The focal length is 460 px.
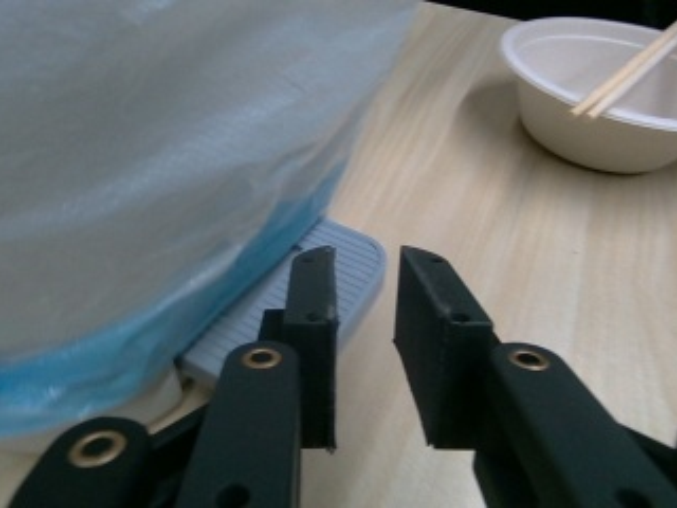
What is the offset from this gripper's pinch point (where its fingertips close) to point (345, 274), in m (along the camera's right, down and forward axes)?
(-0.004, -0.001, 0.031)

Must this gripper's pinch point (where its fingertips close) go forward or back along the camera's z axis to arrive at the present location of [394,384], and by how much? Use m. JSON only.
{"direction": "forward", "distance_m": 0.040}

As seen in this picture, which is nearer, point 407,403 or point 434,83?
point 407,403

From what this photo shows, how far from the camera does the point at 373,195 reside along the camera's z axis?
0.224 meters

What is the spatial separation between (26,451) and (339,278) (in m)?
0.104

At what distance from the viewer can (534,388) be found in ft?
0.203

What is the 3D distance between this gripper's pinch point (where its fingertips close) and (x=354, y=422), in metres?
0.054

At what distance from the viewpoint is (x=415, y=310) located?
3.46 inches

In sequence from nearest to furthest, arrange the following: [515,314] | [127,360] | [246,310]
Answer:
[127,360], [246,310], [515,314]

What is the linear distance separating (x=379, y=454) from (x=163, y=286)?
8.2cm

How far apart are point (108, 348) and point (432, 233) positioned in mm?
146

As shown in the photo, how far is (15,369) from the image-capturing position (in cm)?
8.6

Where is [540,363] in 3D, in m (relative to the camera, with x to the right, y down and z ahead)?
(0.030, 0.016, 0.068)

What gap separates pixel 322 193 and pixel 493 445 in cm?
10.3

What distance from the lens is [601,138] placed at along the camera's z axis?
0.220m

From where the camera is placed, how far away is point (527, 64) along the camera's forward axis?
0.275 metres

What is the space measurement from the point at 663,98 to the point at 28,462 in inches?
13.75

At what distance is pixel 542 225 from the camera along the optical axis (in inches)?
8.46

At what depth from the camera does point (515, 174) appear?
242 millimetres

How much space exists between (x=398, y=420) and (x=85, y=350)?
0.094 meters

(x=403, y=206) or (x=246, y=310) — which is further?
(x=403, y=206)

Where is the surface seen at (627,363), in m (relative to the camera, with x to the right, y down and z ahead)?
(0.102, 0.039, 0.165)

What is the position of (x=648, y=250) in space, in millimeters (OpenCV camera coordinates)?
(137, -1, 206)

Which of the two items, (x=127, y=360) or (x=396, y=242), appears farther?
(x=396, y=242)

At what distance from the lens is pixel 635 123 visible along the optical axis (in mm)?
200

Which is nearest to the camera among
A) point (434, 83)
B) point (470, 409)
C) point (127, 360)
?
point (470, 409)

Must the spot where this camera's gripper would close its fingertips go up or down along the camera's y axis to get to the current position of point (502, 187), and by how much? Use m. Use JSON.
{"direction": "up", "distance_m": 0.041}
